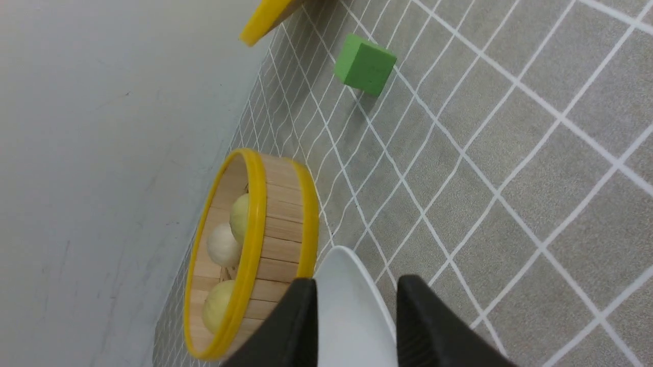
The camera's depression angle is 25°.
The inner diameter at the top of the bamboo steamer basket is 21.1 cm.
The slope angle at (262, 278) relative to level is 87°.
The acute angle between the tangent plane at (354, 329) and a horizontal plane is 2°.
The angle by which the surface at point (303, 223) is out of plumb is 3°.
